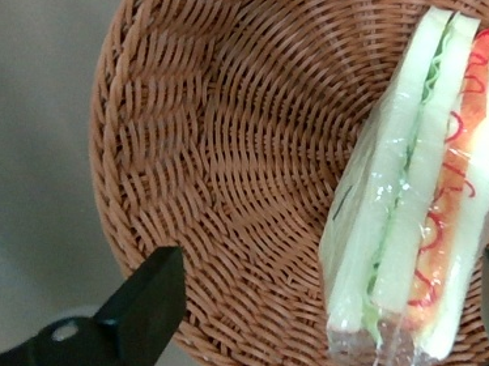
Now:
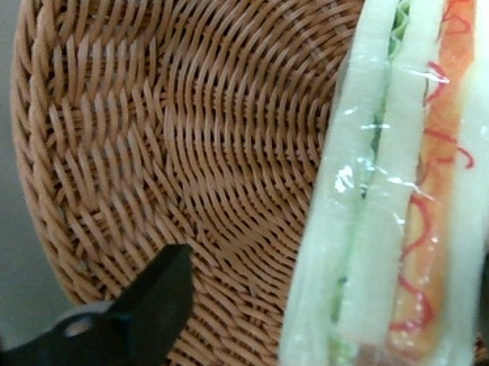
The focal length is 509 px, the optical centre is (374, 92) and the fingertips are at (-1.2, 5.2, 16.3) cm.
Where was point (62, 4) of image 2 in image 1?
[159, 2]
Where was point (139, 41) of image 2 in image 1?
[203, 38]
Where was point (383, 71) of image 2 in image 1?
[417, 112]
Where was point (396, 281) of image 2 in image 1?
[413, 271]
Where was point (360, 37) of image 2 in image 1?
[401, 81]
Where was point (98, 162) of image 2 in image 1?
[151, 133]
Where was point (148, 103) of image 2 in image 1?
[197, 89]
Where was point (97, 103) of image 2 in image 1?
[160, 84]
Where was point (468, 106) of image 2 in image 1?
[476, 151]
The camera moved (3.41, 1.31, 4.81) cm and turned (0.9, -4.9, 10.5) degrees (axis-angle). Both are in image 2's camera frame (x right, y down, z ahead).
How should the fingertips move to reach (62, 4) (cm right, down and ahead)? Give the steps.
Same point in image 1: (159, 2)
Lens distortion: small
Without the rotation = (159, 2) rotated by (-0.9, 4.9, -10.5) degrees = (197, 48)
Disparity in x = 197 - 62 = 135 px
Pixels from centre = 197 - 374 = -177 px
Depth = (focal length * move right - pixels from centre * move ahead) / disparity = (509 * 3.41 - (-177) * 4.81) / 135 = (1735.69 - (-851.37)) / 135 = 2587.06 / 135 = 19.2 cm
Right of the camera ~ -11.9 cm
Down from the camera ~ -3.4 cm
From the fingertips = (right, down, depth) - fingertips = (-11.9, -3.4, 19.2) - (-1.2, 5.2, 16.3) = (-10.7, -8.6, 2.9) cm
Between the fingers? no
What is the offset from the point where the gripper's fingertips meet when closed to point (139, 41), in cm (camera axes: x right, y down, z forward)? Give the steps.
Same point in image 1: (203, 38)
Lens distortion: small
Without the rotation = (203, 38) rotated by (-0.9, 4.9, -10.5) degrees = (244, 75)
Disparity in x = 244 - 139 = 105 px
Pixels from centre = 244 - 374 = -130 px
Depth = (focal length * move right - pixels from centre * move ahead) / disparity = (509 * 3.41 - (-130) * 4.81) / 105 = (1735.69 - (-625.3)) / 105 = 2360.99 / 105 = 22.5 cm
Right of the camera = (x - centre x) * depth / focal length = (139 - 374) * 22.5 / 509 = -10.4 cm
Down from the camera = (y - centre y) * depth / focal length = (41 - 92) * 22.5 / 509 = -2.3 cm
From the fingertips = (right, down, depth) - fingertips = (-10.4, -2.3, 22.5) - (-1.2, 5.2, 16.3) = (-9.2, -7.5, 6.2) cm
Between the fingers? no
